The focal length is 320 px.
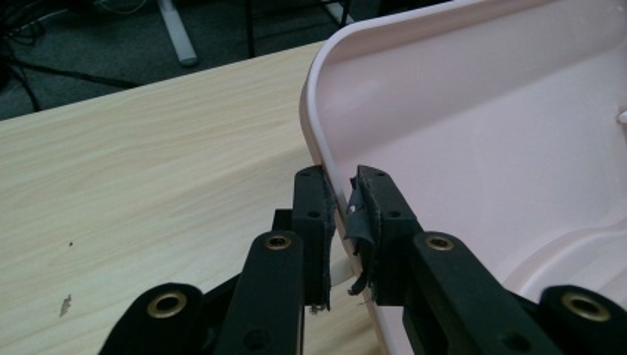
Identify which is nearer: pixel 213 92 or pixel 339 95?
pixel 339 95

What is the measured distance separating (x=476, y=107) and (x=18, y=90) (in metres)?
1.541

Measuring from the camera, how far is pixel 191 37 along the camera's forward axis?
4.609 ft

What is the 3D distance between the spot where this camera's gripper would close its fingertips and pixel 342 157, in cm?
4.9

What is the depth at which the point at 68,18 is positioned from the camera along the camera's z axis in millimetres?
1395

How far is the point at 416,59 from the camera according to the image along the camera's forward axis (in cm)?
17.2

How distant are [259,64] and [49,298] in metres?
0.320

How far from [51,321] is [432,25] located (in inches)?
12.85

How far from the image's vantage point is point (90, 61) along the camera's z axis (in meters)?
1.277

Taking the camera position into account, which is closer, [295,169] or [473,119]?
[473,119]

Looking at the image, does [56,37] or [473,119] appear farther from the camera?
[56,37]

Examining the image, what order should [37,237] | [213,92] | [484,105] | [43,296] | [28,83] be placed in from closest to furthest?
[484,105] → [43,296] → [37,237] → [213,92] → [28,83]

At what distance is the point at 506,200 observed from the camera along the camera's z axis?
19.5 centimetres

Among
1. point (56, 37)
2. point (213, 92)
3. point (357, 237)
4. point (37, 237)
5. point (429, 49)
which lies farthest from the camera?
point (56, 37)

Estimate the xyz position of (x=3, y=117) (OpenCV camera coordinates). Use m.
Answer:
(-1.060, -0.206, 1.093)

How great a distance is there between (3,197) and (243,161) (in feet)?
0.704

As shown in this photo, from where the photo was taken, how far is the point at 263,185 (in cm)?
31.6

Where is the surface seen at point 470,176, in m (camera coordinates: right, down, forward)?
(0.093, -0.001, 0.189)

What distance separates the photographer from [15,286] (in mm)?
250

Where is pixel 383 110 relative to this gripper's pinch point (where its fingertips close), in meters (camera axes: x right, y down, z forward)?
(0.027, -0.043, 0.054)

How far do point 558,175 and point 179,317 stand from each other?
9.47 inches

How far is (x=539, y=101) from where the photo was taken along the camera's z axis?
0.208m

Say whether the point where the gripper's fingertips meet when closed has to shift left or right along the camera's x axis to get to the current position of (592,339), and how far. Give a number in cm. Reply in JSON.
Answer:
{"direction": "right", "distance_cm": 3.4}

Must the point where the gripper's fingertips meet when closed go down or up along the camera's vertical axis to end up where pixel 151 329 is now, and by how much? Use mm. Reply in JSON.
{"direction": "down", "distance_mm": 18}

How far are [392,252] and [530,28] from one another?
0.199 metres

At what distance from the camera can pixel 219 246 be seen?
0.280 m

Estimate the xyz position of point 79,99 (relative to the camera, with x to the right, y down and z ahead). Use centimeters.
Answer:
(-86.0, -28.6, 116.9)
